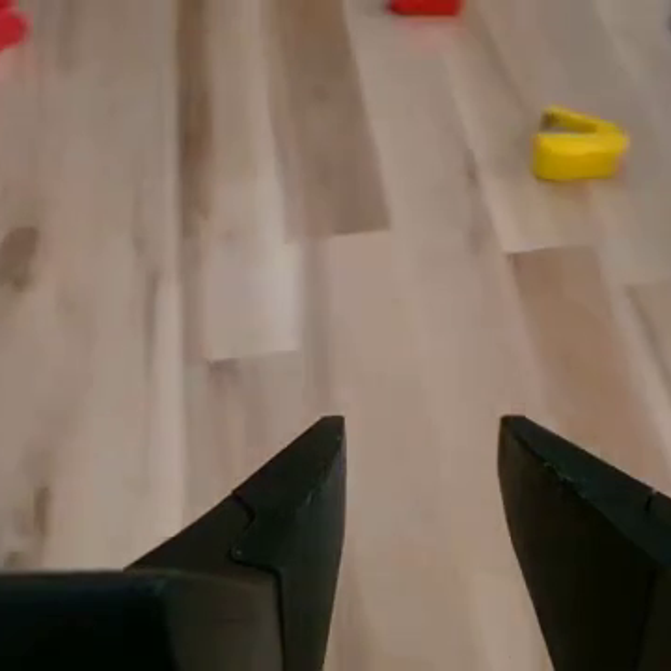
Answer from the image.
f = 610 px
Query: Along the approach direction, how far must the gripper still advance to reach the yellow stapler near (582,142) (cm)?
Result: 17.3 centimeters
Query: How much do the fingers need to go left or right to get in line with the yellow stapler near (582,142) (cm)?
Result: 7.7 centimeters right
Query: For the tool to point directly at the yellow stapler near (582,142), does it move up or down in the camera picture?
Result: up
